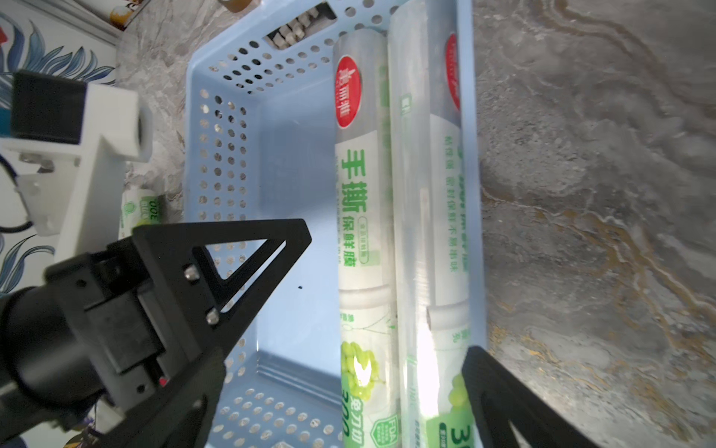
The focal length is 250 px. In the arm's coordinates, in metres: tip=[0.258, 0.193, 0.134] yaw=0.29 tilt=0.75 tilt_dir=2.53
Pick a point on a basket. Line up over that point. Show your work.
Basket: pixel (259, 171)
Where the gripper would land: (412, 314)
Gap right in the picture ≈ -0.198 m
Gap up in the picture ≈ 0.127 m
Picture right, in the arm's axes = (cos(yaw), sin(yaw)) = (cos(0.29), sin(0.29)) = (0.958, 0.286)
Picture up, in the arm's axes = (-sin(yaw), cos(yaw)) = (-0.286, 0.958)
Move = gap right × picture right + gap up × picture up = -0.198 × (0.958, 0.286) + 0.127 × (-0.286, 0.958) = (-0.226, 0.065) m
New position = tip + move = (0.258, 0.193) + (-0.226, 0.065) = (0.032, 0.258) m
Distance to move = √((-0.226)² + 0.065²) = 0.235 m
Lined up before moving (within 0.02 m)? 0.235 ≥ 0.02, so no
